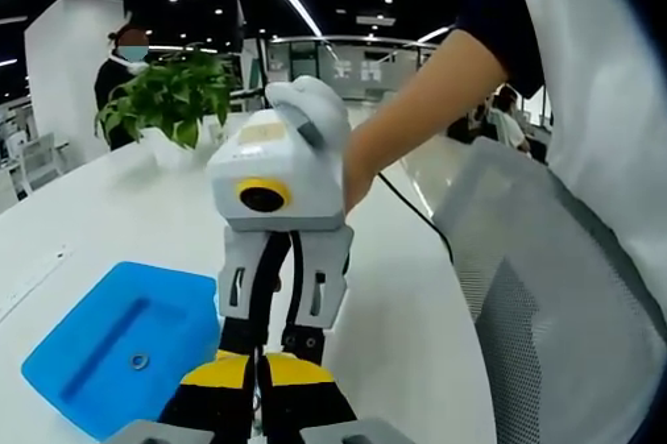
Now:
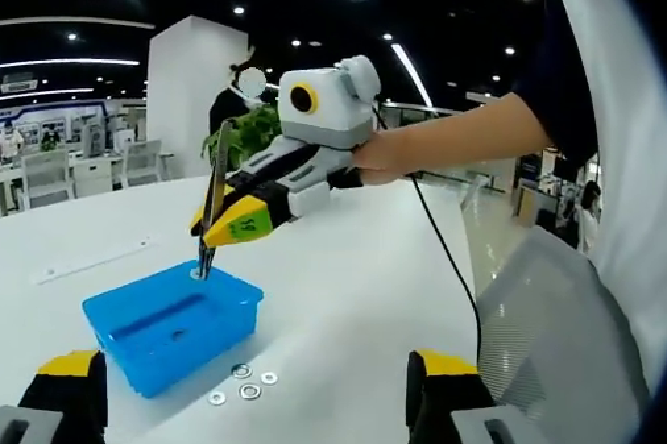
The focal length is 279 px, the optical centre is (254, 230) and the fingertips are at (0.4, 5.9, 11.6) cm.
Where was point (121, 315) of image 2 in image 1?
[66, 363]
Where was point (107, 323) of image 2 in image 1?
[53, 382]
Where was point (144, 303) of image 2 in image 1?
[86, 336]
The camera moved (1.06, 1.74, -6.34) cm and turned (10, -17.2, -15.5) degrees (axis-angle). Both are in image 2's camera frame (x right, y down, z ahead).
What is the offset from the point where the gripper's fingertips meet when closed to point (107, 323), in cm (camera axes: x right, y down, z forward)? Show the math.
Same point in image 1: (53, 382)
Lens distortion: too large to triangulate
Depth ≈ 27.0 cm
Right of the camera ≈ -16.6 cm
Down from the camera ≈ 10.6 cm
Offset = (right, down, depth) - fingertips = (-16.6, 10.6, 27.0) - (0.4, 5.9, 11.6) = (-17.0, 4.7, 15.4) cm
Between the fingers? no
